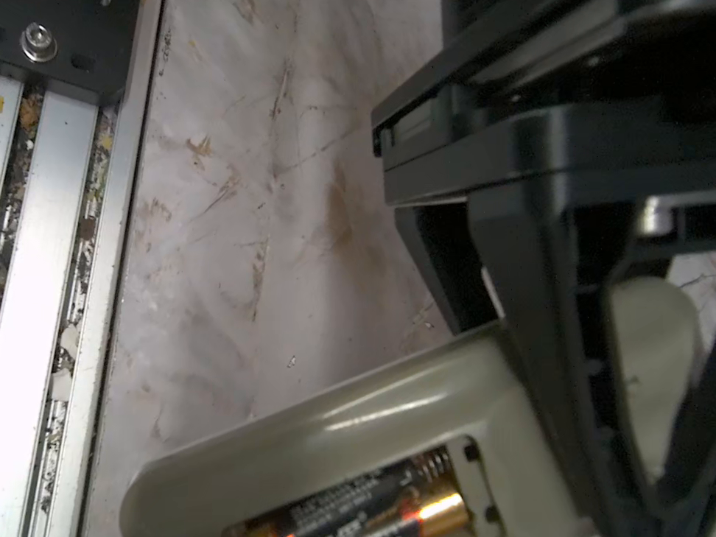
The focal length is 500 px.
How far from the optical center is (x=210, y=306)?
0.205 m

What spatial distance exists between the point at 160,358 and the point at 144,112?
0.103 m

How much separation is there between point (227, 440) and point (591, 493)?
0.072 metres

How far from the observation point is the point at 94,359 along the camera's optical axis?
173 mm

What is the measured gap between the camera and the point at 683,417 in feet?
0.389

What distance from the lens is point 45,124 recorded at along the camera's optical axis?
180 millimetres

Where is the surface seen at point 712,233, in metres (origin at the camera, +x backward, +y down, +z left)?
(-0.105, -0.005, -0.058)

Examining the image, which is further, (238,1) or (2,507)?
(238,1)

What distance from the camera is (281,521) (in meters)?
0.101

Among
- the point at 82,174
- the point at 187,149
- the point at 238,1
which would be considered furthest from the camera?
the point at 238,1

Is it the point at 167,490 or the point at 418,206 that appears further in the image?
the point at 418,206

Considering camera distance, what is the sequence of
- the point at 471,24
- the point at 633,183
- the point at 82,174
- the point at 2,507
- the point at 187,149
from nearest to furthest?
the point at 633,183
the point at 471,24
the point at 2,507
the point at 82,174
the point at 187,149

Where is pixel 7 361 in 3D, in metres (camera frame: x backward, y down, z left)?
(-0.155, 0.032, 0.127)

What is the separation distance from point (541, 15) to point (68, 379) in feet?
0.569

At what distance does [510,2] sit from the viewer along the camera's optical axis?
8.8 centimetres

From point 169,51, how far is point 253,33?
0.047m

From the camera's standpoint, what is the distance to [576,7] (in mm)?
78

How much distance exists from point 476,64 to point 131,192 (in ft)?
0.498

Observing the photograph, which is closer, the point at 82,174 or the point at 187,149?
the point at 82,174

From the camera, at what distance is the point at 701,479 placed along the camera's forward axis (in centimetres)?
11.2

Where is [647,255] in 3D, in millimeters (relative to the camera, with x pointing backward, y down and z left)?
(-103, -2, -48)

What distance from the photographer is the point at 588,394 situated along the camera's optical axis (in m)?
0.101
